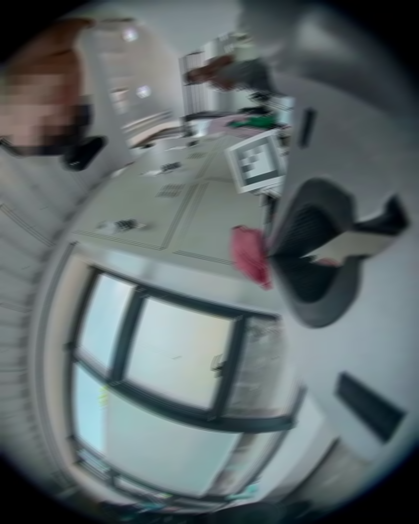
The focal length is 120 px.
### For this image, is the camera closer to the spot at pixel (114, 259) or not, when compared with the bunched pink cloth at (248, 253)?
no

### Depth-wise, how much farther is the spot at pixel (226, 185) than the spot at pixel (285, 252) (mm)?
around 260 millimetres

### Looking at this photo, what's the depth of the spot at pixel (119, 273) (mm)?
around 955 millimetres

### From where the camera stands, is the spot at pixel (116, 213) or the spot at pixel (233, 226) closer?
the spot at pixel (233, 226)

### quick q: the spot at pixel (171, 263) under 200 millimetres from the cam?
no

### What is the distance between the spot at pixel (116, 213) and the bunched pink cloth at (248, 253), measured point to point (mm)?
around 418 millimetres

